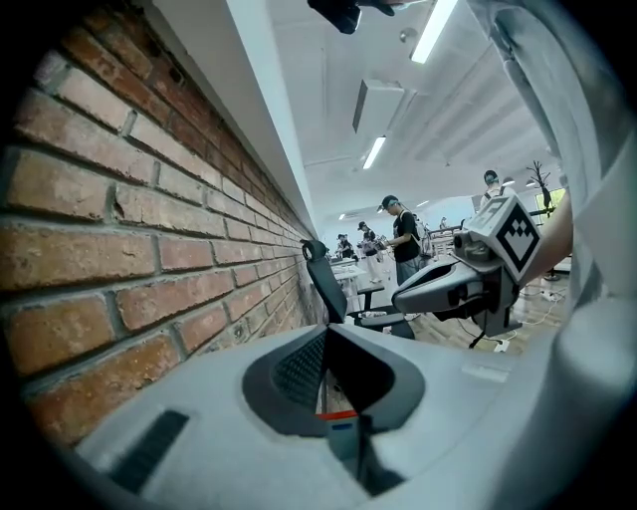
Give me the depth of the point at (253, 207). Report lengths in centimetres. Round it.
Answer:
50 cm
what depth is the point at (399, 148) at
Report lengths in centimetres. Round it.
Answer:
307 cm
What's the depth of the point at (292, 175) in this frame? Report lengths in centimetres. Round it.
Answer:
67 cm
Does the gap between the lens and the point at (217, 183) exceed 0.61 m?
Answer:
Nope
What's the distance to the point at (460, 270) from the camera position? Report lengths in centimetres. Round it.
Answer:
14 cm
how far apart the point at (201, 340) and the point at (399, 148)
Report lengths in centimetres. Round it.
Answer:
449 cm
